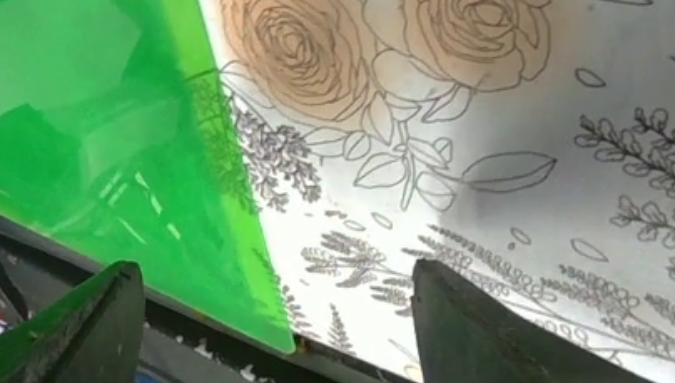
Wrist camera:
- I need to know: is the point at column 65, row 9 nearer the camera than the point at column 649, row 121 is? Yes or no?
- no
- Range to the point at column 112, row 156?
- approximately 228 mm
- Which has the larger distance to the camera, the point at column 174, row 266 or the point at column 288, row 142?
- the point at column 174, row 266
